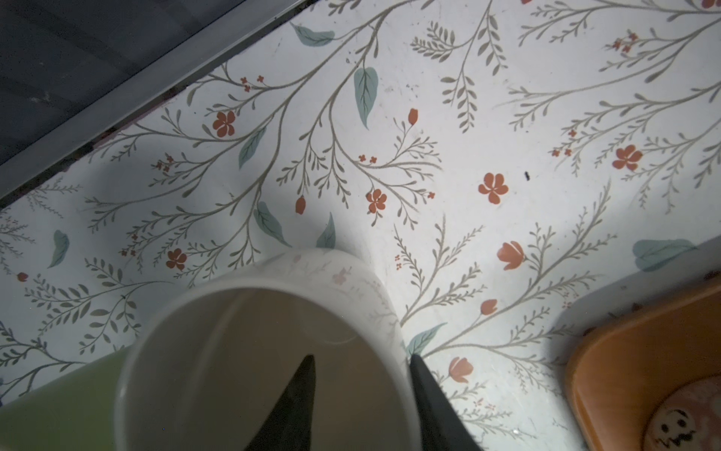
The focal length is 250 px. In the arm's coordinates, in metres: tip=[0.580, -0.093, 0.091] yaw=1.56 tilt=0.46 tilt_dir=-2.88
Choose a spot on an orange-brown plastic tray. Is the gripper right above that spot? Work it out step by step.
Orange-brown plastic tray: at (642, 356)
Spot straight below the gripper: (372, 307)
Gap right in the picture: about 0.156 m
Gap up in the picture: about -0.021 m
Picture right, in the arm's axes = (cos(yaw), sin(yaw)) = (cos(1.56), sin(1.56)) = (0.011, 1.000)
Picture up, in the arm's axes = (-sin(yaw), cos(yaw)) = (-1.000, 0.011)
Move = gap right * picture right + gap up * picture up = 0.156 * (0.011, 1.000) + (-0.021) * (-1.000, 0.011) = (0.023, 0.156) m
Target = tip + move = (0.580, -0.093) + (0.023, 0.156) = (0.603, 0.063) m
Distance to move = sqrt(0.023^2 + 0.156^2) = 0.158 m
Lined up (within 0.02 m)? 0.158 >= 0.02, so no
